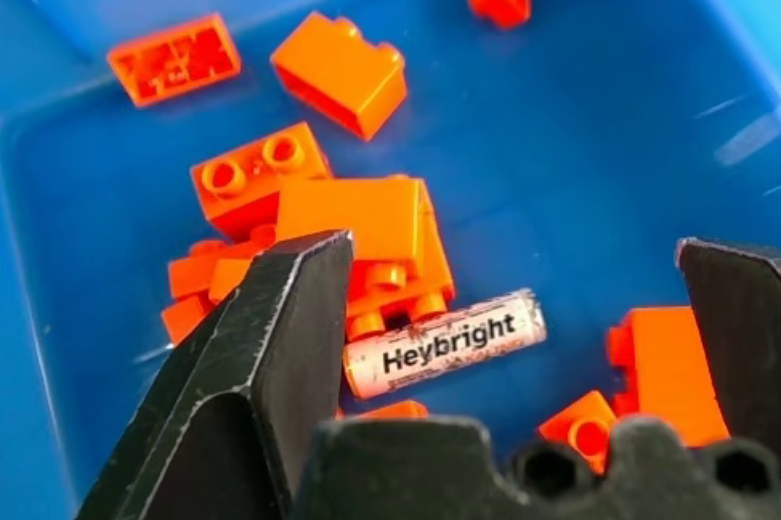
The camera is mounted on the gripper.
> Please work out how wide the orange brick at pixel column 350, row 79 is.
About 2.2 centimetres, judging by the image.
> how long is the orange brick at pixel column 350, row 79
Estimated 3.4 centimetres.
